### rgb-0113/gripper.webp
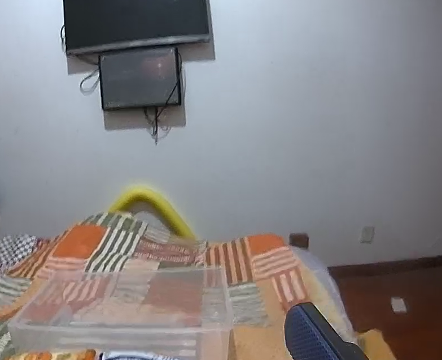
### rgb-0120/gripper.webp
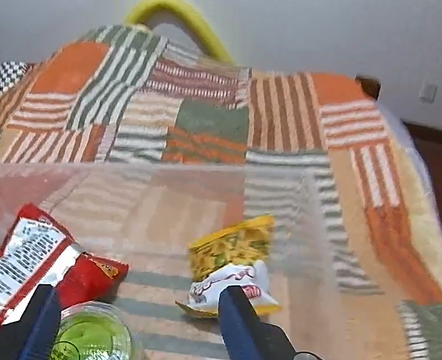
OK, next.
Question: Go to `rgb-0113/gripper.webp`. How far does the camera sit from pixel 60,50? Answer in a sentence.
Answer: Measured from the camera, pixel 60,50 is 161 cm away.

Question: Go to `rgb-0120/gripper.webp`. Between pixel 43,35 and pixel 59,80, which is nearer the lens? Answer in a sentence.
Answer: Between pixel 43,35 and pixel 59,80, the nearer to the camera turns out to be pixel 59,80.

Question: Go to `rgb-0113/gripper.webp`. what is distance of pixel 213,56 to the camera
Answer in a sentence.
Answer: Pixel 213,56 has a depth from the camera of 167 cm.

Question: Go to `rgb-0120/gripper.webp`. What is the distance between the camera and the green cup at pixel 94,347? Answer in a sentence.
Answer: As far as I can tell, the green cup at pixel 94,347 is 16 cm from the camera.

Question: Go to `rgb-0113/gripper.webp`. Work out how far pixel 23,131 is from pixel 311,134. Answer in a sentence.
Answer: distance from pixel 23,131 to pixel 311,134 is roughly 153 cm

